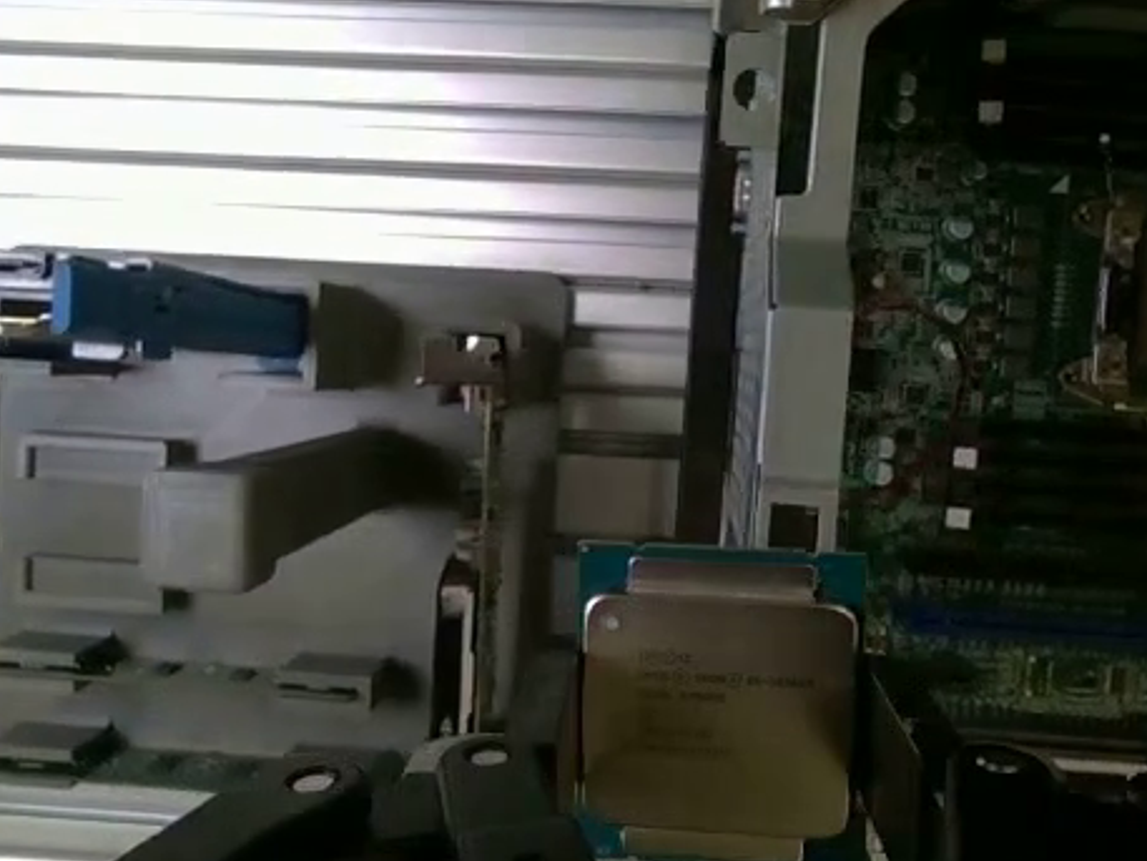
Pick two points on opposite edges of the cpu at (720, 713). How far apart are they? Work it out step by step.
Actual span ≈ 4.3 cm
Edges: (716, 857), (726, 551)
Span in the image = √((726 - 716)² + (857 - 551)²) = 306 px
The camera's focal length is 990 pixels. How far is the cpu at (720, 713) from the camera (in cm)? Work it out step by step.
Distance = focal length · actual span / span in the image = 990 · 4.3 / 306 = 13.9 cm
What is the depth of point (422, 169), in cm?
36.7
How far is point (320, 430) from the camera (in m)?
0.366
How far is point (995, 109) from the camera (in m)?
0.329
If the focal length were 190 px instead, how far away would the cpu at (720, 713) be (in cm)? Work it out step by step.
Distance = focal length · actual span / span in the image = 190 · 4.3 / 306 = 2.7 cm
